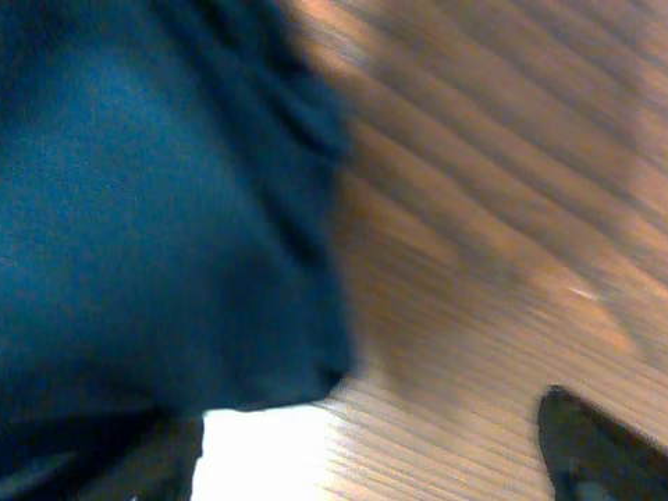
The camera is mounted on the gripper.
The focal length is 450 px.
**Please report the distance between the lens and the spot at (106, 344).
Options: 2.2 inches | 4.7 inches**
4.7 inches

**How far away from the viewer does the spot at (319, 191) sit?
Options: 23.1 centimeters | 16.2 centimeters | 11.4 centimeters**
11.4 centimeters

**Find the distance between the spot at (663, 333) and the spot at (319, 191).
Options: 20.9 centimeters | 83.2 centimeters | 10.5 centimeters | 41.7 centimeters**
10.5 centimeters

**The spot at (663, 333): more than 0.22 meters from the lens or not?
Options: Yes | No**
No

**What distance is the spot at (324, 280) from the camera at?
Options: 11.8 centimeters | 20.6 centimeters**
11.8 centimeters

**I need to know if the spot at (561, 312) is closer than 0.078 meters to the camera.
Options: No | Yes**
No

